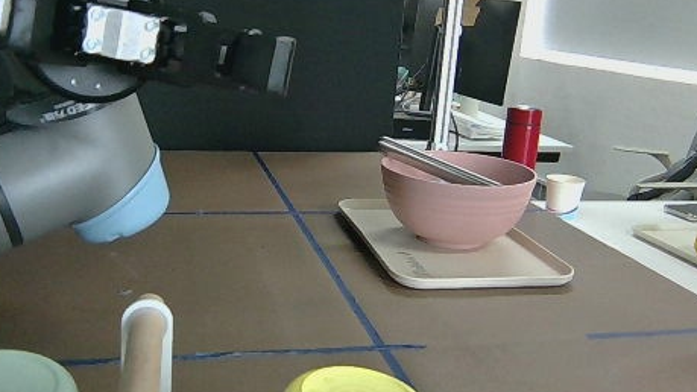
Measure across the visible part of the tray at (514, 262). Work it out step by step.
Physical span ≈ 25.3 cm
Edge pixels: (361, 235), (566, 281)
Apparent span = √((566 − 361)² + (281 − 235)²) = 210 px
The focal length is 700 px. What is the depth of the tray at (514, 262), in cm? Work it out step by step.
Distance = focal length × physical span ÷ apparent span = 700 × 25.3 ÷ 210 = 84.3 cm
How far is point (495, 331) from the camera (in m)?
0.67
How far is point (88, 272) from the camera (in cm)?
75.4
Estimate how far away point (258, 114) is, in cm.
138.7
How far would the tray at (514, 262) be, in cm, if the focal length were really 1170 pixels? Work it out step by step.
Distance = focal length × physical span ÷ apparent span = 1170 × 25.3 ÷ 210 = 141.0 cm
